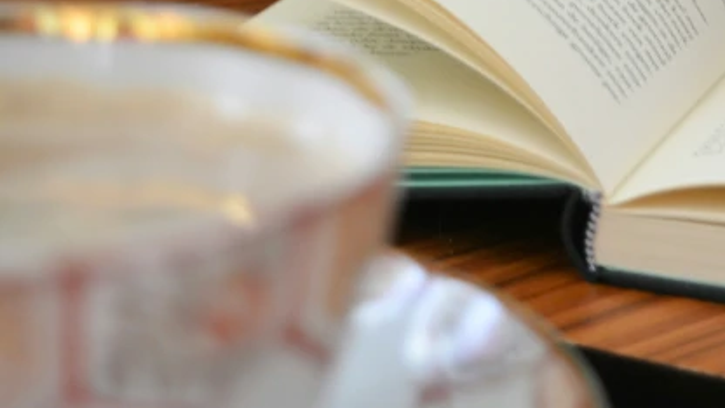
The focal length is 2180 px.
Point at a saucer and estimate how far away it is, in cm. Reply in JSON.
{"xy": [448, 351], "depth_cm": 37.9}
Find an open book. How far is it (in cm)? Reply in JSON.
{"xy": [706, 61], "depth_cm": 61.7}
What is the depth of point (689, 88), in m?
0.599
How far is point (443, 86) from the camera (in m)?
0.573
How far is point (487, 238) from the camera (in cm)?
56.0
